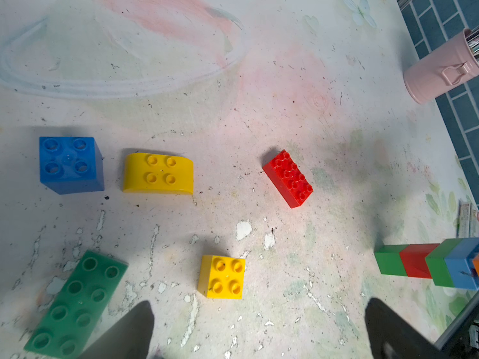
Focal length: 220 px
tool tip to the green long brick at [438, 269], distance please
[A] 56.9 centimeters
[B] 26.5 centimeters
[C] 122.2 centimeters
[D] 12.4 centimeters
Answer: B
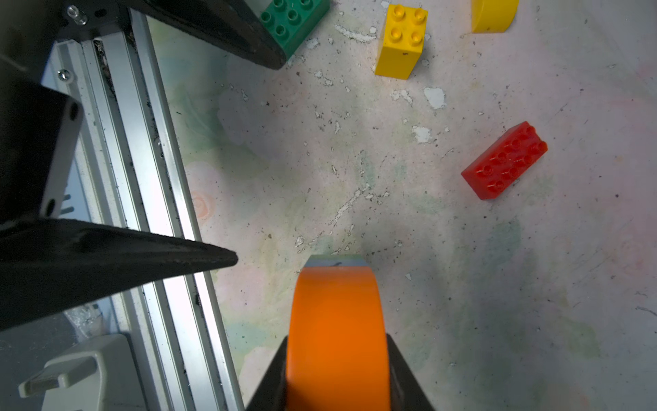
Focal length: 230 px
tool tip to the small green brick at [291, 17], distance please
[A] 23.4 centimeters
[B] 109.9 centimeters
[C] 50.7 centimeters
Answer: A
